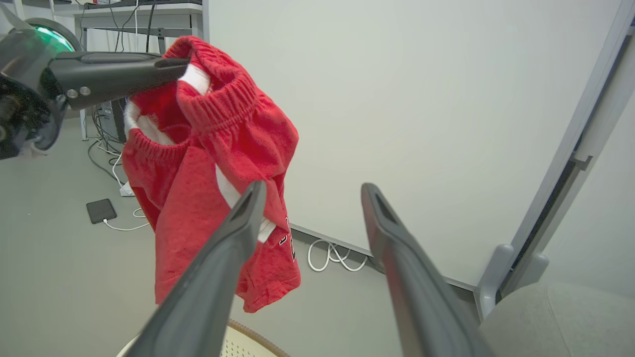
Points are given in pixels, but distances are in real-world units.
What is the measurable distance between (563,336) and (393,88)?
53.5 cm

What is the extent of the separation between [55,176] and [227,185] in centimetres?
161.3

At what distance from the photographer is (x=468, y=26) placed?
19.33 inches

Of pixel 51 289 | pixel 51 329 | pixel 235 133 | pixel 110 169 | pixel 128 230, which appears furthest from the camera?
pixel 110 169

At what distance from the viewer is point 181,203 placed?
0.16m

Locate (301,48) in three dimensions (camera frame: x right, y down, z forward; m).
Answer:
(-0.037, -0.345, 0.646)

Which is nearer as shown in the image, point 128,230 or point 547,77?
point 547,77

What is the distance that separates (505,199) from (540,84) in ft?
0.87

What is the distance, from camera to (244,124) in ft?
0.40

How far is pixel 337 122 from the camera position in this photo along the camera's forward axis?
26.70 inches

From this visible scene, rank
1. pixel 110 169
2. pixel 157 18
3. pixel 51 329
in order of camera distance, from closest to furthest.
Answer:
pixel 51 329
pixel 157 18
pixel 110 169

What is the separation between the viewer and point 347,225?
0.78 meters

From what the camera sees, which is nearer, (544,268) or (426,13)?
(426,13)

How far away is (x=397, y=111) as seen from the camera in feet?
1.99

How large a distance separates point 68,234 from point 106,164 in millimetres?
636

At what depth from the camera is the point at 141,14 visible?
0.93 m

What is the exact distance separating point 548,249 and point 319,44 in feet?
2.53

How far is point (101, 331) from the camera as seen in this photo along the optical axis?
0.54 meters

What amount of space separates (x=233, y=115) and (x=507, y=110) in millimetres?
617

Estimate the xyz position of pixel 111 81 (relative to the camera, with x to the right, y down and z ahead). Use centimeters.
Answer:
(-11.2, -5.3, 13.0)

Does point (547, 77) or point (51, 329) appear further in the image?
point (51, 329)

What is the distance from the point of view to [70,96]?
12.3 centimetres

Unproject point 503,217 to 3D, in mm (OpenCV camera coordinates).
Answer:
(469, 100, 591)
